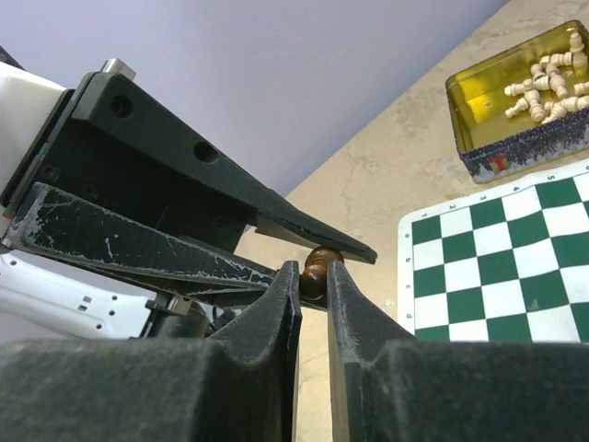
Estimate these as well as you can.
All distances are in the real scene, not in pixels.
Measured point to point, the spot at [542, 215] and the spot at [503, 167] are 78 millimeters apart.
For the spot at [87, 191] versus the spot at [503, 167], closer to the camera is the spot at [87, 191].
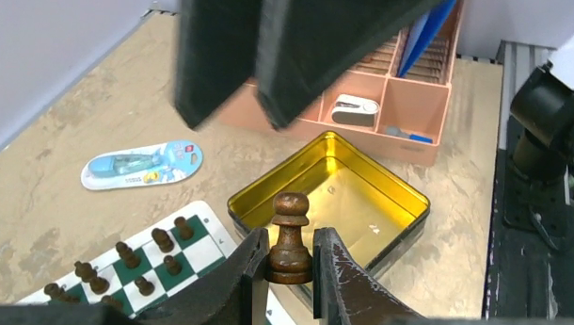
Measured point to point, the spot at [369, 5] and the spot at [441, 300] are 379 millimeters apart.
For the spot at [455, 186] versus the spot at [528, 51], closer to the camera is the spot at [455, 186].
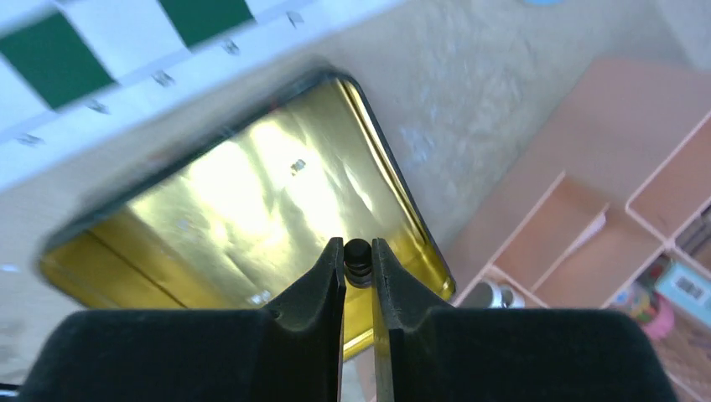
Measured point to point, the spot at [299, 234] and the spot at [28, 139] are 153 millimeters apart.
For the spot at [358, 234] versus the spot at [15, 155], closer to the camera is the spot at [15, 155].
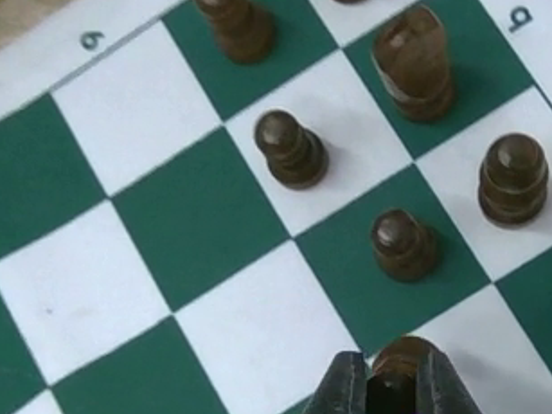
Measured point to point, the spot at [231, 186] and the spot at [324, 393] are 102 millimeters apart.
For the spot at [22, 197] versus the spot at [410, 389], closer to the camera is the spot at [410, 389].
